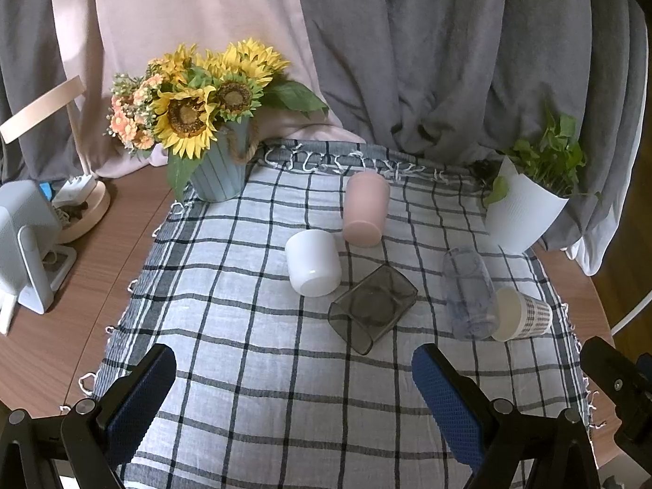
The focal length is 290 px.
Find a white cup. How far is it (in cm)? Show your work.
Location: (314, 264)
Edges: (308, 229), (319, 297)
Size in pixels = sqrt((319 - 308)^2 + (297 - 229)^2) = 69 px
Real size ≈ 8.4 cm
Distance from the camera = focal length * real size / size in pixels = 290 * 8.4 / 69 = 35.3 cm
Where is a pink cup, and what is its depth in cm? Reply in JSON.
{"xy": [365, 209], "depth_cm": 39.3}
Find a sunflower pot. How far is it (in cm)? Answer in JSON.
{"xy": [220, 169], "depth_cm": 43.2}
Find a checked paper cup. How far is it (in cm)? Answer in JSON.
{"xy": [524, 314], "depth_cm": 27.0}
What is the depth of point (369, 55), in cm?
36.0
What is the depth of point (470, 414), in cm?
6.1
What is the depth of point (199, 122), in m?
0.304
